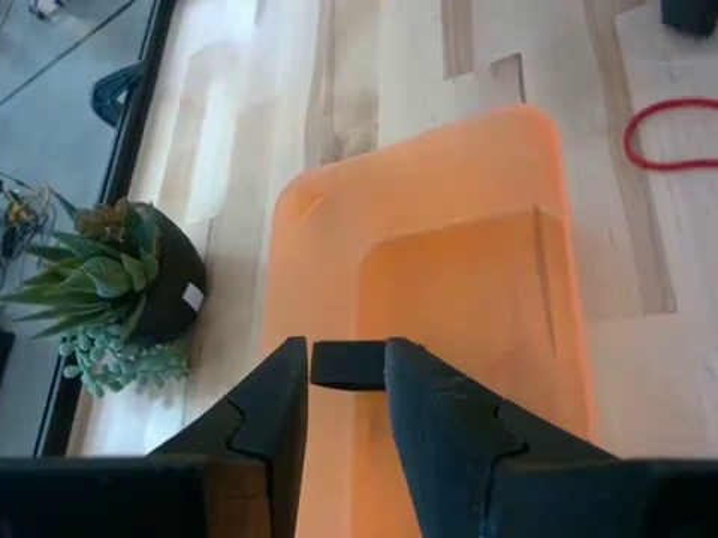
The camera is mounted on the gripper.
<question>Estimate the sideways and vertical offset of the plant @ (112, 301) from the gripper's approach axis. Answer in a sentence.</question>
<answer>Shift 12.1 cm to the left and 5.6 cm down.</answer>
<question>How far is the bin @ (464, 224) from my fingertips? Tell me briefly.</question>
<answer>About 16.0 cm straight-line.</answer>
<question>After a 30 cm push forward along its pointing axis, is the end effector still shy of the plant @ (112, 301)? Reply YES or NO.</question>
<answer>NO</answer>
